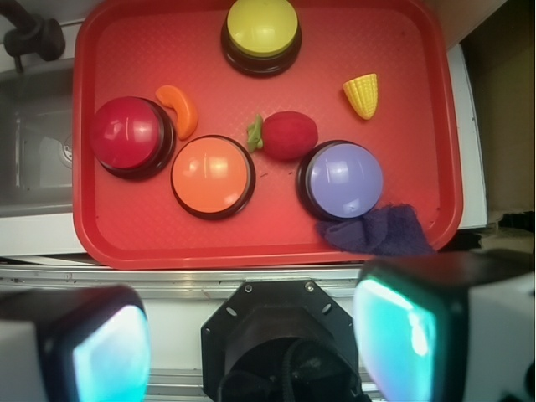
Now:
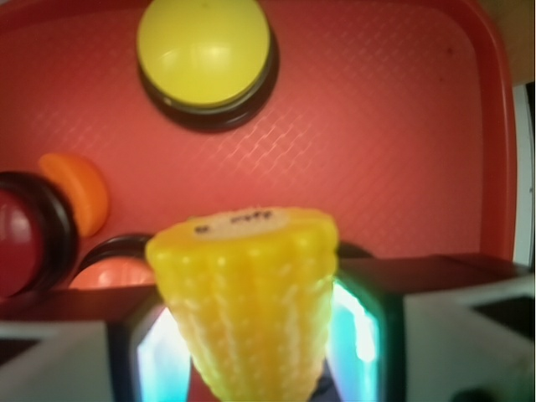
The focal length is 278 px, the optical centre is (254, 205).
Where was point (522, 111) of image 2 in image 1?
[457, 69]
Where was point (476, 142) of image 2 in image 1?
[425, 86]
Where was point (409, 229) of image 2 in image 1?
[386, 138]
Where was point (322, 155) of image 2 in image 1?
[328, 92]
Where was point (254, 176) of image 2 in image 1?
[287, 103]
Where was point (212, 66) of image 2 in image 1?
[267, 34]
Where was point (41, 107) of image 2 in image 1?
[156, 63]
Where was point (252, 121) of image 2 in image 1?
[285, 72]
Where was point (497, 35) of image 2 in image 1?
[431, 20]
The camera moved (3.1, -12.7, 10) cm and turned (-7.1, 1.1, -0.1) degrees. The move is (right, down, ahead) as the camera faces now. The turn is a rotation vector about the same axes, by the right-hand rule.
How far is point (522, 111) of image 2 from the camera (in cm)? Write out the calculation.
In image 1: (457, 69)
Lens distortion: too large to triangulate
Depth by eye ~ 19.2 cm
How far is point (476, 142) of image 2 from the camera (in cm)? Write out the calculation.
In image 1: (425, 86)
Lens distortion: too large to triangulate
Depth by eye ~ 18.7 cm
